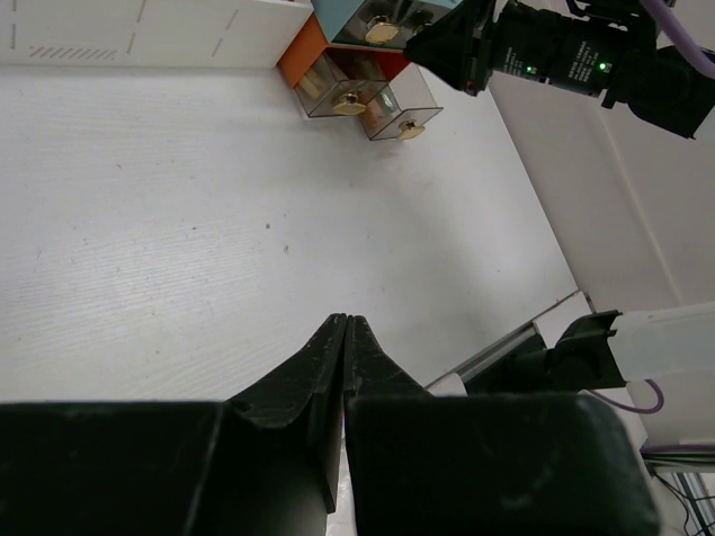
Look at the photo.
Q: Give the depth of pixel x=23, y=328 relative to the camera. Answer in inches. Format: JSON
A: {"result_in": 10.9}
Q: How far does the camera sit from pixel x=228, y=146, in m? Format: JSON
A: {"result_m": 0.420}
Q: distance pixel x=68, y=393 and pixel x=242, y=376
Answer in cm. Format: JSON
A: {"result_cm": 12.0}
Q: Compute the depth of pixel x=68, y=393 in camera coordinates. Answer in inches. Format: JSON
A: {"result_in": 11.0}
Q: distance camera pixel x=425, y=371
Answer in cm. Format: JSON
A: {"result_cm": 48.2}
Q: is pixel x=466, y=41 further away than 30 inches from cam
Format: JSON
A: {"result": false}
